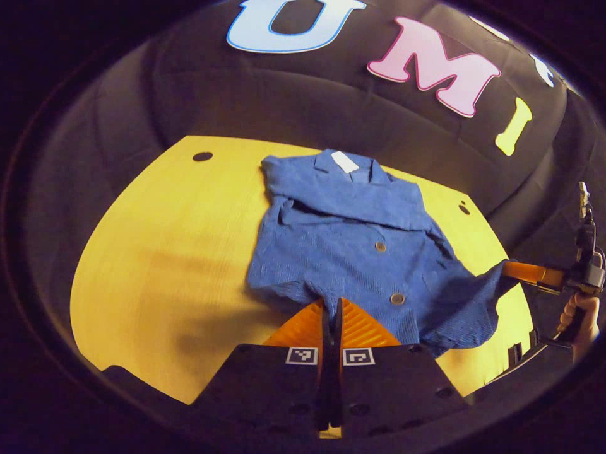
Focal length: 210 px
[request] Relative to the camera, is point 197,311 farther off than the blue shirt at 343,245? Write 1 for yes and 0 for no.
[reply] 0
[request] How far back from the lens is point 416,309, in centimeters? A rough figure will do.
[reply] Approximately 26 centimeters.
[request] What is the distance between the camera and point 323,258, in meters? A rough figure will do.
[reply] About 0.31 meters from the camera.
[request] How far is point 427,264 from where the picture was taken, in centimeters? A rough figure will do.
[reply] 33 centimeters or so.
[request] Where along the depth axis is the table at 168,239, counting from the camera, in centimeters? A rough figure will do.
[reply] The camera is 29 centimeters from the table at 168,239.
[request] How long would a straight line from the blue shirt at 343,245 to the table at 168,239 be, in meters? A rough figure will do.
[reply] I get 0.30 meters.
